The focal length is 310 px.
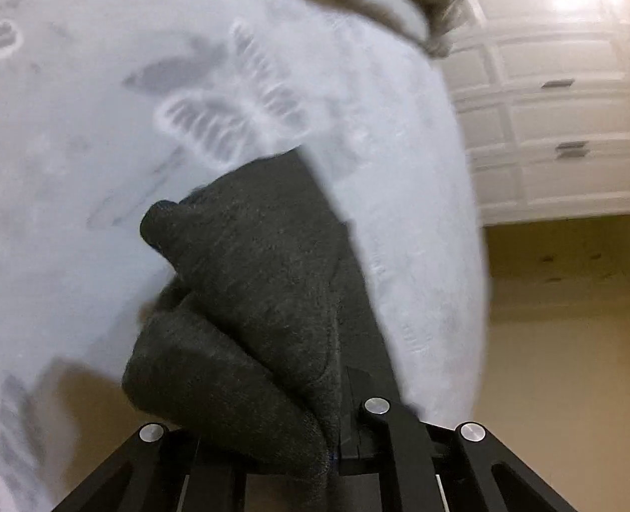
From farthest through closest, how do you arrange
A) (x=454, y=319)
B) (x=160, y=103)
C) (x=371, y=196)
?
(x=454, y=319) → (x=371, y=196) → (x=160, y=103)

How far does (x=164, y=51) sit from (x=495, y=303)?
3545mm

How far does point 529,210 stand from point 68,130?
7.563 ft

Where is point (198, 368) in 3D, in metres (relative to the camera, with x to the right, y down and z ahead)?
(-0.026, 0.025, 0.063)

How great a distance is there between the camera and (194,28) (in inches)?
5.59

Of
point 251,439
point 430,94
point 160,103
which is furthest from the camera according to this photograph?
point 430,94

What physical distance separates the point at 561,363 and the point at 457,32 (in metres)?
2.658

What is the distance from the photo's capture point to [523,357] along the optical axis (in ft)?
7.098

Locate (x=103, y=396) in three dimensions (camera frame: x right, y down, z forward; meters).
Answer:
(-0.083, 0.054, 0.090)

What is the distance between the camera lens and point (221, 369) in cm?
6.3

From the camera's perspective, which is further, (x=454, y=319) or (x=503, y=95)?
(x=503, y=95)

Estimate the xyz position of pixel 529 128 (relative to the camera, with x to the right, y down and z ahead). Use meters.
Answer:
(1.372, -0.839, 1.511)

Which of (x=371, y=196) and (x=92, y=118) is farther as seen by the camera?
(x=371, y=196)

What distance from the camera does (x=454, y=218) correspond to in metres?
0.758

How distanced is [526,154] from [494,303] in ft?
6.257

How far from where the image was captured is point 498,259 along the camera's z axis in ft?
11.885

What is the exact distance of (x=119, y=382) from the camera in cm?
9.7

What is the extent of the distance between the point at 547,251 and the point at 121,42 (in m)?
4.530

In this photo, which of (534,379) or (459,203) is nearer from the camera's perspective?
(459,203)

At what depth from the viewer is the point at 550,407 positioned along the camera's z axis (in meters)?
1.614

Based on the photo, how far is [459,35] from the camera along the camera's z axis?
144.4 centimetres

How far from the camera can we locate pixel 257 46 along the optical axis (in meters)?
0.190

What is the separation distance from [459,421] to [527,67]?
1.995 m
